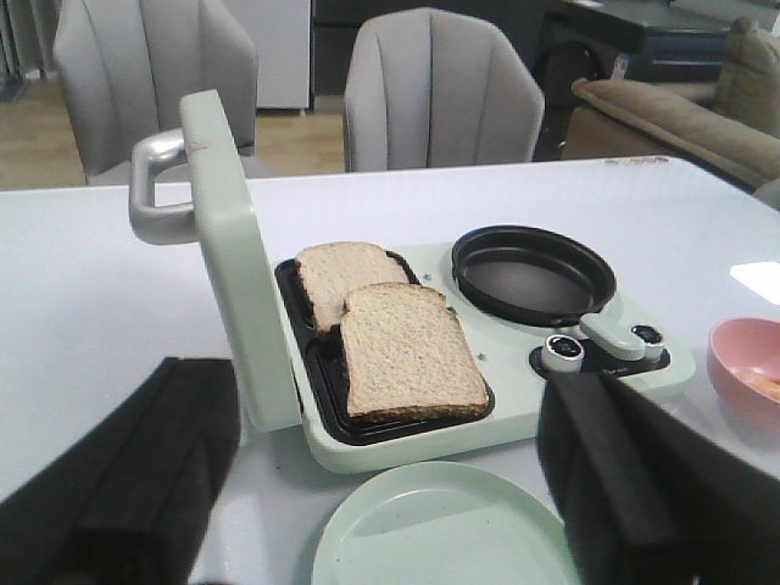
The slice at 412,371 less wide than 70 millimetres? Write 1 for yes and 0 for no.
0
How far into the scene is the pink bowl, counting from the camera? Give it in mm. Use a full sentence.
The pink bowl sits 595 millimetres from the camera.
